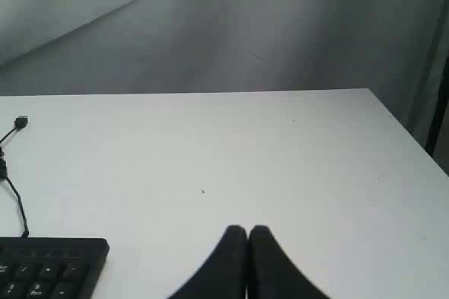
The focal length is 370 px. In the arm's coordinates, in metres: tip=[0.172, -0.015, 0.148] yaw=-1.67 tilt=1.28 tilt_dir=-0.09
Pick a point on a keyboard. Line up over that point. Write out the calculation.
Keyboard: pixel (49, 275)
Where the gripper would land: below the image
Error right in the image: about -0.154 m
Error up in the image: about 0.116 m
Image right, in the arm's axes = (cos(yaw), sin(yaw)) = (cos(-1.67), sin(-1.67)) = (-0.099, -0.995)
Image up, in the arm's axes = (-sin(yaw), cos(yaw)) = (0.995, -0.099)
Move = error right * image right + error up * image up = -0.154 * (-0.099, -0.995) + 0.116 * (0.995, -0.099) = (0.131, 0.142) m
Target = tip + move = (0.172, -0.015) + (0.131, 0.142) = (0.303, 0.127) m
Length of the move = sqrt(0.131^2 + 0.142^2) = 0.193 m
Lined up already (within 0.02 m)? 0.193 >= 0.02, so no
